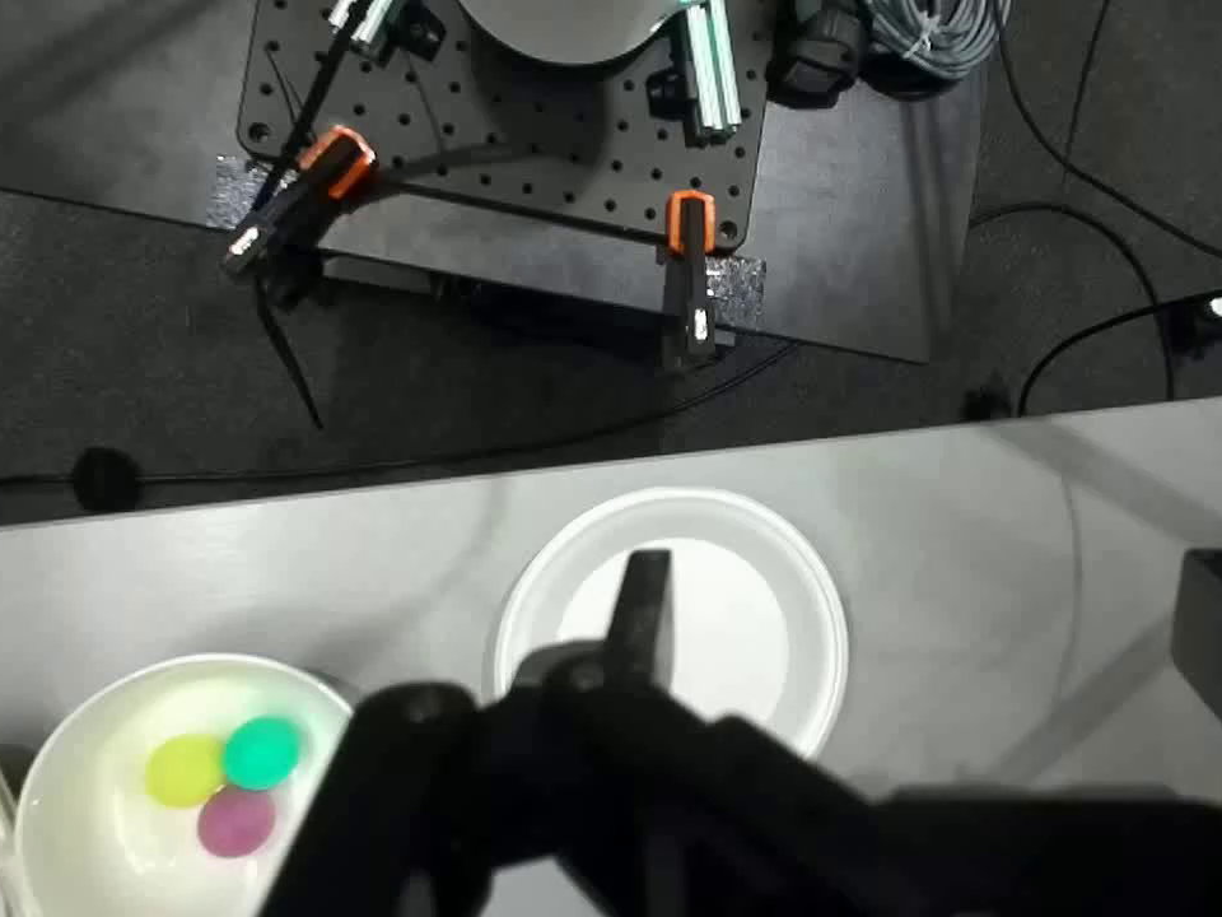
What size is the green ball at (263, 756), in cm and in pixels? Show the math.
True size ~ 3.7 cm
Edge pixels: (237, 730), (285, 778)
Size in pixels = sqrt((285 - 237)**2 + (778 - 730)**2) = 68 px
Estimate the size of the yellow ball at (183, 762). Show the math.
True size ~ 3.9 cm
Edge pixels: (183, 735), (183, 808)
Size in pixels = 808 - 735 = 73 px
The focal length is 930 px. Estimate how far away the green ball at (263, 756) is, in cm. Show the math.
Depth = focal length * true size / size in pixels = 930 * 3.7 / 68 = 50.6 cm
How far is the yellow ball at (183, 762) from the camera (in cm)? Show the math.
Depth = focal length * true size / size in pixels = 930 * 3.9 / 73 = 49.7 cm
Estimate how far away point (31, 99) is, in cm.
53.8
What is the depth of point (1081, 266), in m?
1.543
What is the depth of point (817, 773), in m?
0.091
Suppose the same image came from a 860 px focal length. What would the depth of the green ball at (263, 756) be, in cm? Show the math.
Depth = focal length * true size / size in pixels = 860 * 3.7 / 68 = 46.8 cm
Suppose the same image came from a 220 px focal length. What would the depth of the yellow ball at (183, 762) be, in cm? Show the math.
Depth = focal length * true size / size in pixels = 220 * 3.9 / 73 = 11.8 cm
